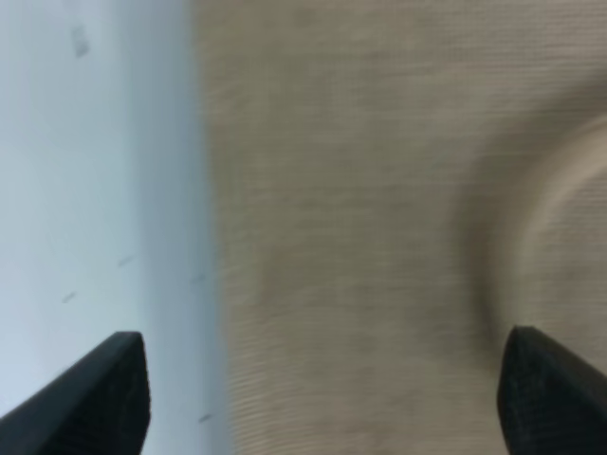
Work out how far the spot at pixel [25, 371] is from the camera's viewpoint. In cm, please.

Looks like 26.0 cm.

